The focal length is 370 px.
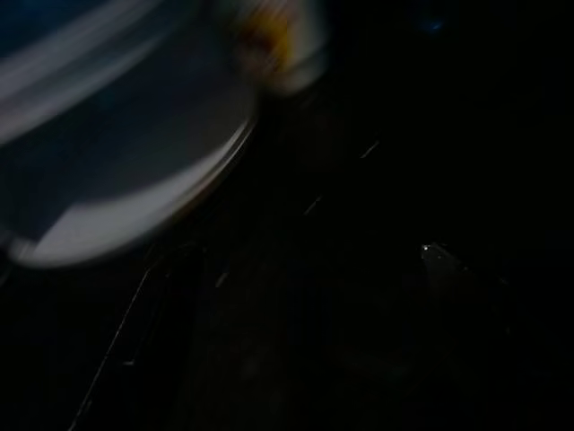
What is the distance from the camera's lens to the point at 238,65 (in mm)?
307

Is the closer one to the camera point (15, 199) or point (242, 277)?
point (242, 277)

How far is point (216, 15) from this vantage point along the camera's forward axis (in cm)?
28.0

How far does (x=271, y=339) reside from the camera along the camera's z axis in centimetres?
15.2

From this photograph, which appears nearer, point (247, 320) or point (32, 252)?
point (247, 320)

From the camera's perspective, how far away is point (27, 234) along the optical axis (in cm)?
26.2

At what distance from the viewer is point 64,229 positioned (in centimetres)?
25.6

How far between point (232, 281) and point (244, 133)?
0.436 ft

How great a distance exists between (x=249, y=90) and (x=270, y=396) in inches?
9.81

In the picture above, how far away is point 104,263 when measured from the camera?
23.1 cm

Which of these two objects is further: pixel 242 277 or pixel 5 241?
pixel 5 241

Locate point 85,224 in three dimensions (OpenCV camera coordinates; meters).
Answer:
(-0.141, 0.010, 0.251)

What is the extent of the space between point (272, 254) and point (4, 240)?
211mm

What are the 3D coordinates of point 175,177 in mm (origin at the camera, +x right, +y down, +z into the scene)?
(-78, -23, 251)

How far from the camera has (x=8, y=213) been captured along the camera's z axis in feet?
0.866

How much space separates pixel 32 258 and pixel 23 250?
0.012 m

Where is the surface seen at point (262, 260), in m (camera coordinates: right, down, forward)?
(-0.013, 0.025, 0.185)

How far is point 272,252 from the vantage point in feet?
0.613

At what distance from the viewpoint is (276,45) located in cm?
28.3

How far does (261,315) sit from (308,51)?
226 millimetres

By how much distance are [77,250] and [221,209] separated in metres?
0.105
